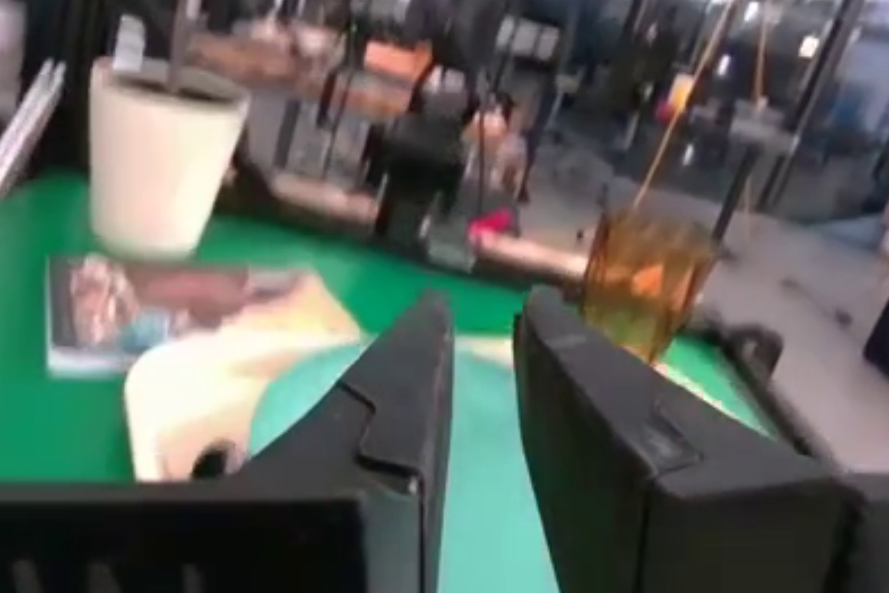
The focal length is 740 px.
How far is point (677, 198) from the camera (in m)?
4.434
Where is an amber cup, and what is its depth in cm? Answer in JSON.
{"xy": [654, 254], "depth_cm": 50.6}
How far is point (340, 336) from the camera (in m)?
0.608
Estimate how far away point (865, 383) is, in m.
2.973
